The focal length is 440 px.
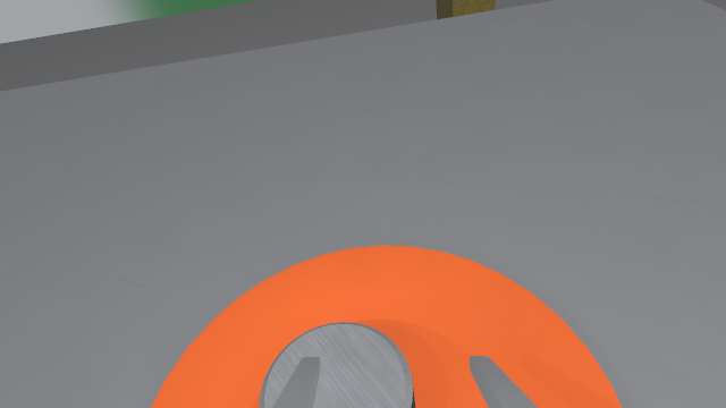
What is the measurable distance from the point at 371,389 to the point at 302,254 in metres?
0.158

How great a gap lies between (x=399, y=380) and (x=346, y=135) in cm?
32.1

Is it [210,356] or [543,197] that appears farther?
[543,197]

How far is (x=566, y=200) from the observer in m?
0.380

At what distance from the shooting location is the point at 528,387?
0.256 metres

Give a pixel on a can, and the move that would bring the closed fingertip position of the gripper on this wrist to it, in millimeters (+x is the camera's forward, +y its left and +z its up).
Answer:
(345, 368), offset (106, 20, -42)

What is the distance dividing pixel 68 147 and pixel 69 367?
36.0cm

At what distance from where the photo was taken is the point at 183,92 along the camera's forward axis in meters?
0.656

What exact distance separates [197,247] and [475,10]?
237.4 centimetres

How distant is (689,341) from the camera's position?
0.895 feet

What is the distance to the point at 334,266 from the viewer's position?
13.19 inches

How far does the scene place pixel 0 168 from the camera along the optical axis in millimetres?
554

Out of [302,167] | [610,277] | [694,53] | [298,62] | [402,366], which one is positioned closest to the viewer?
[402,366]

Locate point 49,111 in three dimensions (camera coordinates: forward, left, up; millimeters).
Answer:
(667, 473, 140)

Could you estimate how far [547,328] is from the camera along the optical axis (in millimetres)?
274

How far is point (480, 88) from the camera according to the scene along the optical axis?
1.793 ft

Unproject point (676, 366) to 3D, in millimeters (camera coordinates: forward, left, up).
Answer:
(262, -186, -97)
